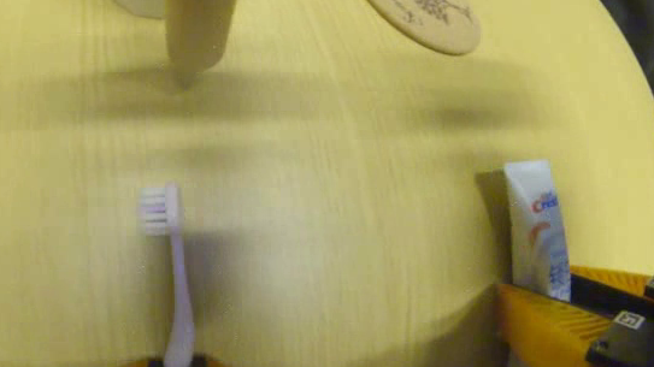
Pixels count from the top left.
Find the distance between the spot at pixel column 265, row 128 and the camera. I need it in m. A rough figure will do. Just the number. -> 0.14
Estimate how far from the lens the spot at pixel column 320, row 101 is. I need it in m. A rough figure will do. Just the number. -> 0.16
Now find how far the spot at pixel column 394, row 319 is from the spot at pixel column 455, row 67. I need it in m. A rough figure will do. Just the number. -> 0.14
